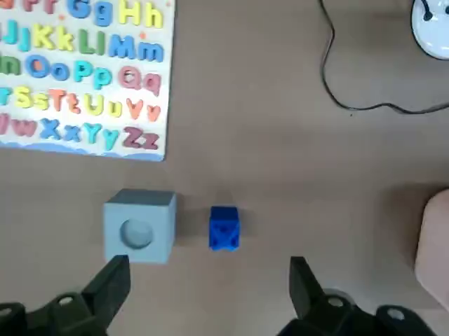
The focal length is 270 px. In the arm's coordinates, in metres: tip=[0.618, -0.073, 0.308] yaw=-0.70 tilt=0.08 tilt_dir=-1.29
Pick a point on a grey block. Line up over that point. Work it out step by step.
Grey block: pixel (139, 226)
Spot straight below the gripper: (212, 171)
Offset right in the picture ≈ -0.107 m
Offset up in the picture ≈ -0.070 m
Picture right, in the arm's axes = (cos(yaw), sin(yaw)) = (cos(-0.70), sin(-0.70)) = (0.765, -0.644)
Picture up, in the arm's axes = (-sin(yaw), cos(yaw)) = (0.644, 0.765)
Move = offset right × picture right + offset up × picture up = -0.107 × (0.765, -0.644) + (-0.070) × (0.644, 0.765) = (-0.127, 0.015) m
New position = tip + move = (0.618, -0.073) + (-0.127, 0.015) = (0.491, -0.058) m
Distance to move = √((-0.127)² + 0.015²) = 0.128 m
Lined up before the move (within 0.02 m)? 0.128 ≥ 0.02, so no
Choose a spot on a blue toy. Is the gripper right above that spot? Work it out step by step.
Blue toy: pixel (224, 227)
Spot straight below the gripper: (212, 171)
Offset right in the picture ≈ 0.018 m
Offset up in the picture ≈ -0.074 m
Picture right, in the arm's axes = (cos(yaw), sin(yaw)) = (cos(-0.70), sin(-0.70)) = (0.765, -0.644)
Picture up, in the arm's axes = (-sin(yaw), cos(yaw)) = (0.644, 0.765)
Move = offset right × picture right + offset up × picture up = 0.018 × (0.765, -0.644) + (-0.074) × (0.644, 0.765) = (-0.034, -0.068) m
New position = tip + move = (0.618, -0.073) + (-0.034, -0.068) = (0.584, -0.141) m
Distance to move = √((-0.034)² + (-0.068)²) = 0.076 m
Lined up (within 0.02 m)? 0.076 ≥ 0.02, so no
